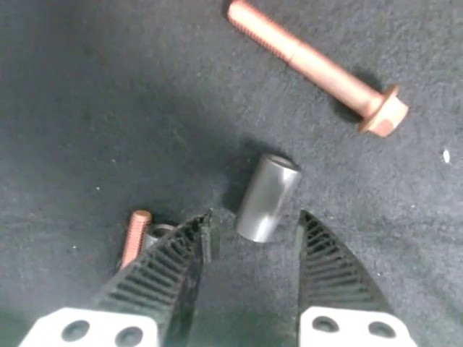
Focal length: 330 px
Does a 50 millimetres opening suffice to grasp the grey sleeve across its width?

Yes

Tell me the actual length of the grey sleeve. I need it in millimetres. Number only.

38

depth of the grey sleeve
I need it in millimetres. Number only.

135

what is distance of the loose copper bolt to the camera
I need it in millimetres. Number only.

117

